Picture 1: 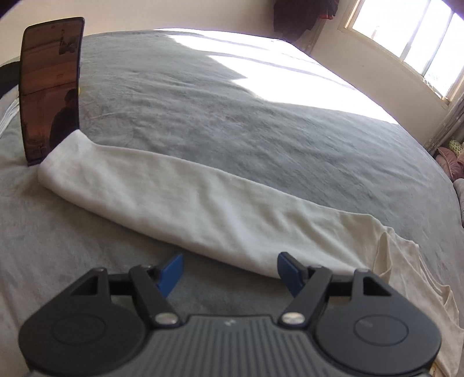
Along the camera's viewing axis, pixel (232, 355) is 4.4 cm out.
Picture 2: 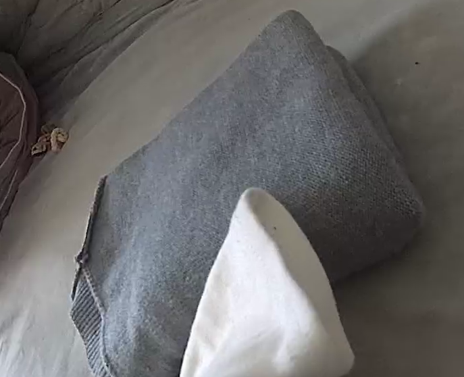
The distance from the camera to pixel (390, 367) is 17.0 cm.
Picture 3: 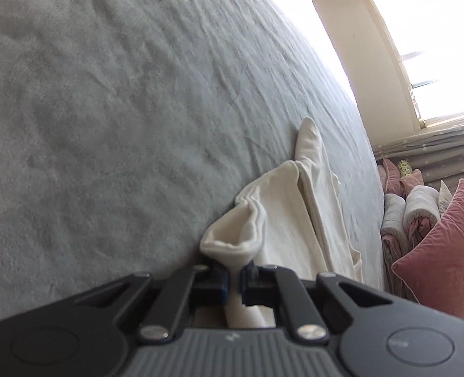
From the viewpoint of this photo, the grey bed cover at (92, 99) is 10.6 cm away.
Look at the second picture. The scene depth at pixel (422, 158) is 21.0 cm.
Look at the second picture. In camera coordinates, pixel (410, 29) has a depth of 25.6 cm.
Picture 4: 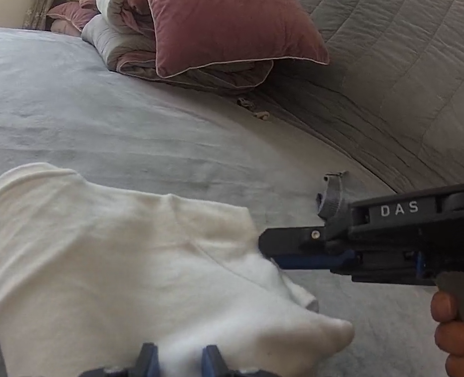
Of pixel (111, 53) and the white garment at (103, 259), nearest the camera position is the white garment at (103, 259).
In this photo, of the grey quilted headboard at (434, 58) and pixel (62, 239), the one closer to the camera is pixel (62, 239).
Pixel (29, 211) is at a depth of 17.1 cm.
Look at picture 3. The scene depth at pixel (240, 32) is 26.2 cm.
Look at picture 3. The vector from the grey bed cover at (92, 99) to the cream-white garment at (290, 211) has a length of 16.9 cm.
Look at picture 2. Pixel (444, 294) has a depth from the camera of 17.0 cm.
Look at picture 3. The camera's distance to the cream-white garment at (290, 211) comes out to 21.9 cm.
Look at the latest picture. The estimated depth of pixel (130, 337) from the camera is 14.3 cm.
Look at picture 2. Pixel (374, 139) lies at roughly 18.4 cm from the camera.
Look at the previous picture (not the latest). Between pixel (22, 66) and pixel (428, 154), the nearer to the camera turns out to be pixel (22, 66).
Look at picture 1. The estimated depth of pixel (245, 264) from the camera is 17.1 cm.
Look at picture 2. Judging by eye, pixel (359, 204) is 18.0 cm from the camera.
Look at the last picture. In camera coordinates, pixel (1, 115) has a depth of 41.2 cm.
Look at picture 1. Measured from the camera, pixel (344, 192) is 29.1 cm away.
